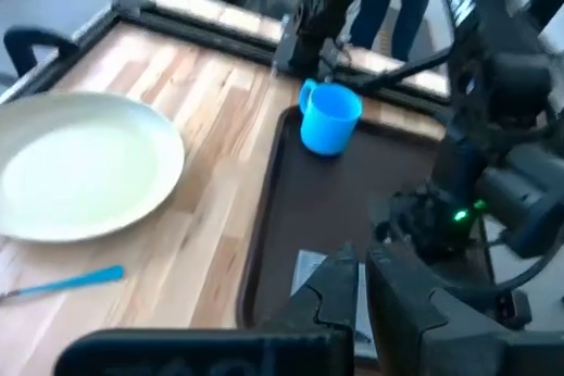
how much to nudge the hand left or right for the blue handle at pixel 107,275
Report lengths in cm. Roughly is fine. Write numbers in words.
left: twenty-eight centimetres
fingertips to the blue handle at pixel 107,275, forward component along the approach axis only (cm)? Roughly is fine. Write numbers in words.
twenty-six centimetres
